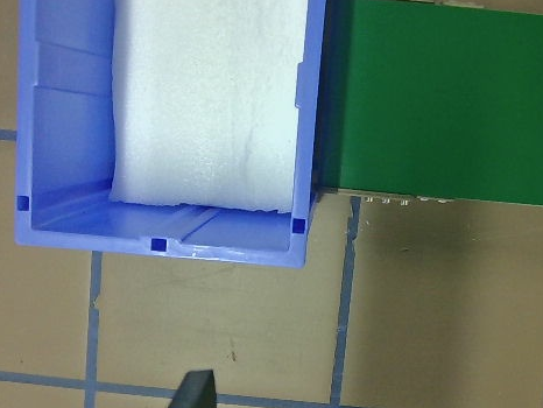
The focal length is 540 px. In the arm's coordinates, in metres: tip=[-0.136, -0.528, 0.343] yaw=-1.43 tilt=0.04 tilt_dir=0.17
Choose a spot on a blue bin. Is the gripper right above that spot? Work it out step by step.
Blue bin: pixel (65, 209)
Spot straight below the gripper: (351, 221)
Offset right in the picture: about -0.218 m
Offset up in the picture: about 0.028 m
Picture right, in the arm's axes = (cos(yaw), sin(yaw)) = (cos(-1.43), sin(-1.43)) = (0.140, -0.990)
Picture up, in the arm's axes = (-sin(yaw), cos(yaw)) = (0.990, 0.140)
Move = offset right * picture right + offset up * picture up = -0.218 * (0.140, -0.990) + 0.028 * (0.990, 0.140) = (-0.003, 0.220) m
Target = tip + move = (-0.136, -0.528) + (-0.003, 0.220) = (-0.139, -0.308) m
Distance to move = sqrt((-0.003)^2 + 0.220^2) = 0.220 m
Lined up (within 0.02 m)? 0.220 >= 0.02, so no
